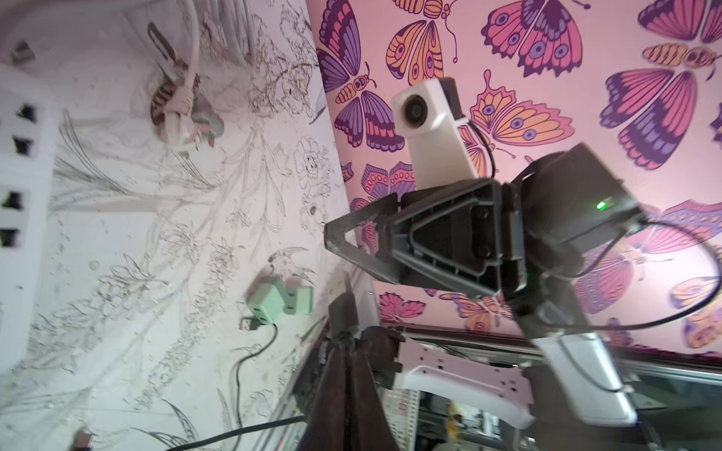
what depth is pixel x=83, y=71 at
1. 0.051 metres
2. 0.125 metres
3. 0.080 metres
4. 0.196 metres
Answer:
4. 0.196 metres
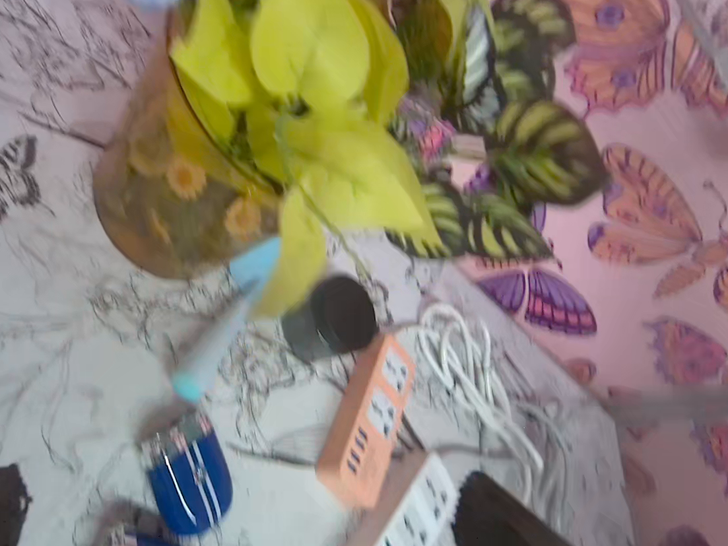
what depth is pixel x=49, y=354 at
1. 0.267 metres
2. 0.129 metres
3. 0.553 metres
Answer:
1. 0.267 metres
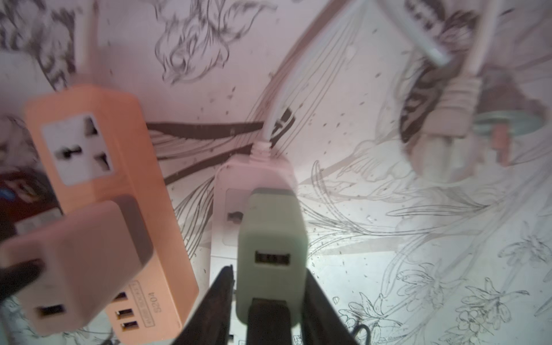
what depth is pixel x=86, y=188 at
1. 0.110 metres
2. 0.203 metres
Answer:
1. 0.110 metres
